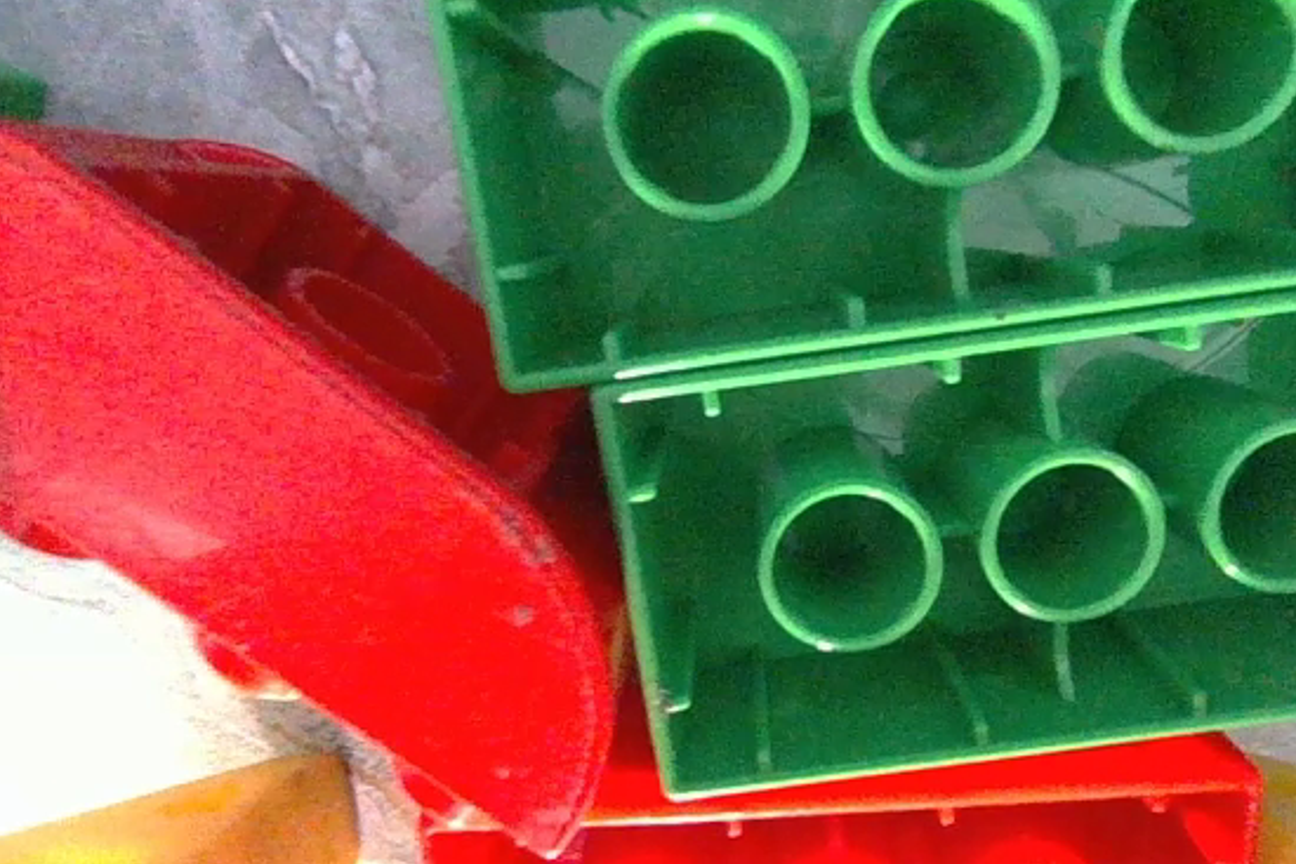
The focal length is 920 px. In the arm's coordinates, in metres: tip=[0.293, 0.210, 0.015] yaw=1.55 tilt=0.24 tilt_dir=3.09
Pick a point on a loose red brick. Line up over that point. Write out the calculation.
Loose red brick: at (924, 846)
Where the gripper would land: (748, 794)
Error right in the picture: about 0.015 m
Error up in the picture: about 0.004 m
Picture right, in the arm's axes = (cos(yaw), sin(yaw)) = (cos(1.55), sin(1.55)) = (0.021, 1.000)
Picture up, in the arm's axes = (-sin(yaw), cos(yaw)) = (-1.000, 0.021)
Move = error right * picture right + error up * picture up = 0.015 * (0.021, 1.000) + 0.004 * (-1.000, 0.021) = (-0.004, 0.015) m
Goal = tip + move = (0.293, 0.210) + (-0.004, 0.015) = (0.289, 0.225) m
Length of the move = sqrt((-0.004)^2 + 0.015^2) = 0.016 m
Lined up before the move (within 0.02 m)? 0.016 < 0.02, so yes
